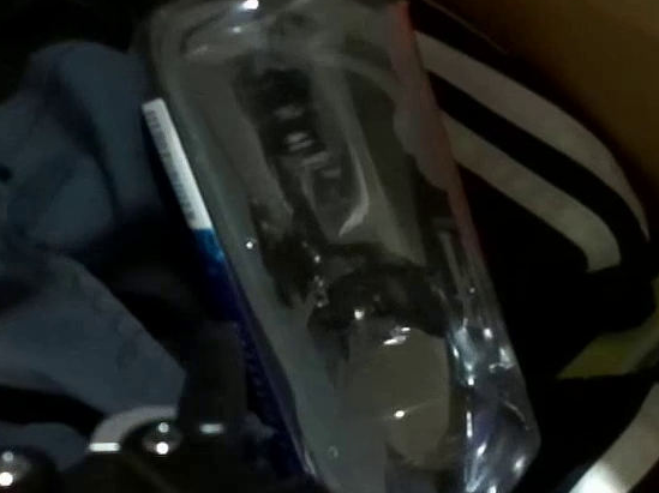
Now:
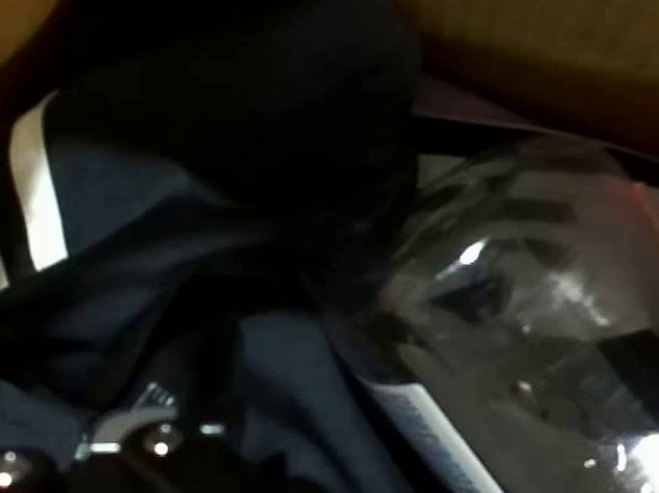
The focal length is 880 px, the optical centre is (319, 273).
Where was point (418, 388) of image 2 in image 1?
[161, 105]
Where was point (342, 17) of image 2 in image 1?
out of view
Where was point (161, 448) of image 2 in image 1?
on the gripper
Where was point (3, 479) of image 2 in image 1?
on the gripper
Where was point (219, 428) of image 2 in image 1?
on the gripper
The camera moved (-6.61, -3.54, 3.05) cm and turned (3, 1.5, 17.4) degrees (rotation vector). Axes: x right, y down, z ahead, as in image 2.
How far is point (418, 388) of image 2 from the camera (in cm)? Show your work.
In image 1: (161, 105)
Lens distortion: small
With the camera's turn undone = (161, 105) rotated by (-3, -1.5, -17.4) degrees = (103, 209)
Parallax in x = 103 - 418 = -315 px
Pixels from centre = 103 - 319 = -216 px
Depth = (focal length × move right - pixels from centre × move ahead) / parallax = (880 × (-6.61) - (-216) × 3.05) / (-315) = (-5816.8 - (-658.8)) / (-315) = -5158 / (-315) = 16.4 cm
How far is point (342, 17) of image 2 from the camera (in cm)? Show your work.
In image 1: out of view, so can't triangulate
Depth by eye ≈ 19.6 cm
